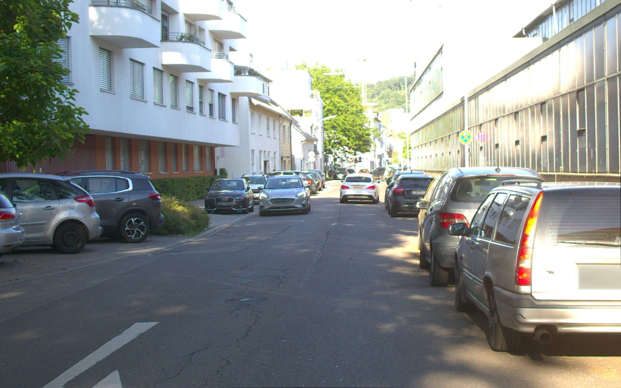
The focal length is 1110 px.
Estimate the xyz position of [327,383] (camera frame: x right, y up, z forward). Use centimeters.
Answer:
(13, -136, 781)

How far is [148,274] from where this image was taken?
16858mm

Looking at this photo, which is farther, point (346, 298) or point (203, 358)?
point (346, 298)

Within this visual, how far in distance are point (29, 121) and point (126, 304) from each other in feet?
60.8

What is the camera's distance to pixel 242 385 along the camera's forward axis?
7.61 metres

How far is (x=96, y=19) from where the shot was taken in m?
37.4

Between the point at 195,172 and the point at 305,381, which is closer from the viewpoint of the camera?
the point at 305,381

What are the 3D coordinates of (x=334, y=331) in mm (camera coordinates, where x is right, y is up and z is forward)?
(241, -1304, 10253)

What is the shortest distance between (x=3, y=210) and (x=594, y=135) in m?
12.7

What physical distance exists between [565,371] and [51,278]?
10.5 meters

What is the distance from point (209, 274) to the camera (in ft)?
53.9

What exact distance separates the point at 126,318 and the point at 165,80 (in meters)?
37.4

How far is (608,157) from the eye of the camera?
23218mm

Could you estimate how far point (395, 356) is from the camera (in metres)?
8.94

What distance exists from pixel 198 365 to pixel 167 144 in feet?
152

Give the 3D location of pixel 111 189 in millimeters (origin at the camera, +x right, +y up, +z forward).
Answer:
(-4559, 2, 25620)

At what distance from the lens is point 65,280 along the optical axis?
16426mm

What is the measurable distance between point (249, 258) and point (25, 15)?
1432 cm

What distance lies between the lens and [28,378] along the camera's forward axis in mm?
8364

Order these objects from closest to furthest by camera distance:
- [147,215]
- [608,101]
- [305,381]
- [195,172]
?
[305,381] < [608,101] < [147,215] < [195,172]

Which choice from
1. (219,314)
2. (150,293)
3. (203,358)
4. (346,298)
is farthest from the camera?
(150,293)

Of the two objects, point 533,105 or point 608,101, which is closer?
point 608,101

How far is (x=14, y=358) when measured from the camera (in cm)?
921
